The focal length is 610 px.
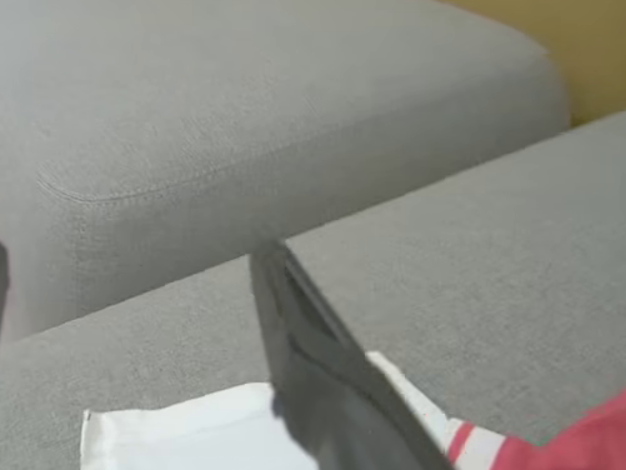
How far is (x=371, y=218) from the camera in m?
0.399

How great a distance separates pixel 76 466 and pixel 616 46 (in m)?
0.684

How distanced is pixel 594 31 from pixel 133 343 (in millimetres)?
624

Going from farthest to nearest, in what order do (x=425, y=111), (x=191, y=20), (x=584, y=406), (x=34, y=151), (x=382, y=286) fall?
(x=191, y=20)
(x=425, y=111)
(x=34, y=151)
(x=382, y=286)
(x=584, y=406)

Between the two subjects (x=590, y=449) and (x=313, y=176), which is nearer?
(x=590, y=449)

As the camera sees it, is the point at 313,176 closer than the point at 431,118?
Yes

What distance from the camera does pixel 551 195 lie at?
40.0 cm

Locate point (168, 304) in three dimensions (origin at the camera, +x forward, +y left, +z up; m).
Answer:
(0.327, 0.077, -0.038)

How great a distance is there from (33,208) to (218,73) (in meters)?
0.215

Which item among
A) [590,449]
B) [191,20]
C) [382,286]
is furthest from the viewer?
[191,20]

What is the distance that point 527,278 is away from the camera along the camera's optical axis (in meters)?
0.331

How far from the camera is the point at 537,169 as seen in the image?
1.431ft

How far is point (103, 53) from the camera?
61.4 cm

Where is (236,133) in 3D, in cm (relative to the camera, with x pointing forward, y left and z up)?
(51.4, 6.3, 8.6)

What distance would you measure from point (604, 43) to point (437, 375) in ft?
1.863

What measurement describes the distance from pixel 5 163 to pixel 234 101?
22.3 cm

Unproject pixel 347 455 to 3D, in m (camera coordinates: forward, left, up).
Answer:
(0.077, -0.004, -0.026)

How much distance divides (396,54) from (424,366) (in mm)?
415

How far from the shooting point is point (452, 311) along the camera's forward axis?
0.309 meters

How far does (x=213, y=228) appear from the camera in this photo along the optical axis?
489mm

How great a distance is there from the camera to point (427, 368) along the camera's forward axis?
27.9cm

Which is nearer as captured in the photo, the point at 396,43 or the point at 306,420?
the point at 306,420

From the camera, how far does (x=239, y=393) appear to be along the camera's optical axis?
10.17 inches
